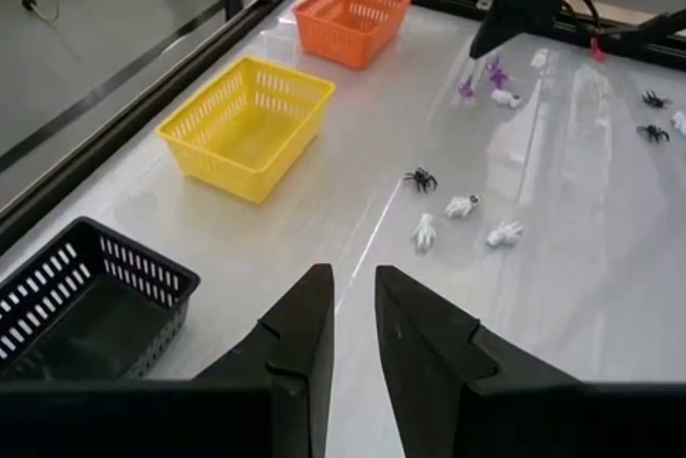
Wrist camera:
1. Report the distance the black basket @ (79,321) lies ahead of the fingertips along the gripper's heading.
I'd say 19.5 cm.
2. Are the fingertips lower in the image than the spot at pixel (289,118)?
Yes.
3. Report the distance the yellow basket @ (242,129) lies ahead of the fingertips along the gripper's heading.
I'd say 40.1 cm.
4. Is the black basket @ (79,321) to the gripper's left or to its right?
My answer: left.
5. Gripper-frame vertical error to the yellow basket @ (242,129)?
It's 3.8 cm down in the gripper's frame.
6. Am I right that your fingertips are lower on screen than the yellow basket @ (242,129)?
Yes.
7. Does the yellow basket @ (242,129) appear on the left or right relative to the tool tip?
Hmm, left.
